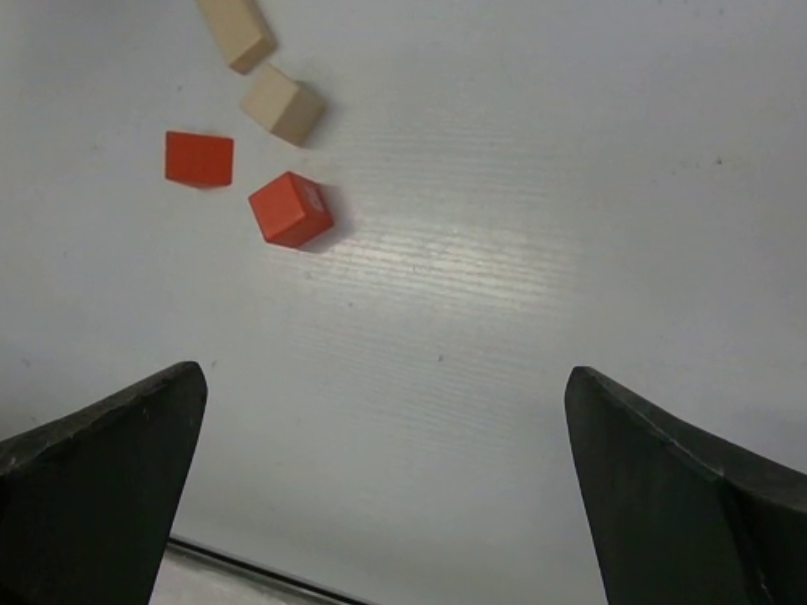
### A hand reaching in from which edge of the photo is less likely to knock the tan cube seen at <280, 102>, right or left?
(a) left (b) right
(b) right

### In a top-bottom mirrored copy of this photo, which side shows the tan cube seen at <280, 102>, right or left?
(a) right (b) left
(b) left

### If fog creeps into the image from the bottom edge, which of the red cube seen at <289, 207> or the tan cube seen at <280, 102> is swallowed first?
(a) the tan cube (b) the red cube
(b) the red cube

